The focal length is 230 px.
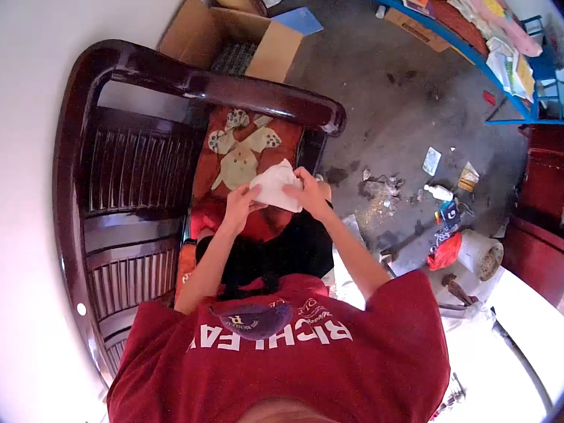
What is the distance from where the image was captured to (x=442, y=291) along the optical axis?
3.807ft

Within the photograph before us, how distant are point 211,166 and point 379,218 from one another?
948mm

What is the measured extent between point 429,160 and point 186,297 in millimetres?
1367

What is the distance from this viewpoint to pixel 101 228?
566 mm

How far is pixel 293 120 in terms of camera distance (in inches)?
30.66

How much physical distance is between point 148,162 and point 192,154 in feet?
0.691

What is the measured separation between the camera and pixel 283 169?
21.55 inches

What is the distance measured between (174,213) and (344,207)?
0.872 meters

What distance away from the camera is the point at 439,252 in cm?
119.0

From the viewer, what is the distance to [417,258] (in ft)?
4.043

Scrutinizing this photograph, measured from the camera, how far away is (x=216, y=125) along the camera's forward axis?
0.818 m

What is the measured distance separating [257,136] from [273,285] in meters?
0.538

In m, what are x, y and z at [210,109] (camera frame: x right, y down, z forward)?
(-0.274, -0.400, 0.791)

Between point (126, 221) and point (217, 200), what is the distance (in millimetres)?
374

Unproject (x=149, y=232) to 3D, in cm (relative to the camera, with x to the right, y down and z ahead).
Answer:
(-50.1, 8.1, 75.5)

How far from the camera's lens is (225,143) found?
0.847m

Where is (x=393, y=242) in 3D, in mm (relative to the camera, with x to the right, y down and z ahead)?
(670, 189, 1235)

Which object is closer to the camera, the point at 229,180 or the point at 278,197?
the point at 278,197

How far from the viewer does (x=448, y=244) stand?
1.178m
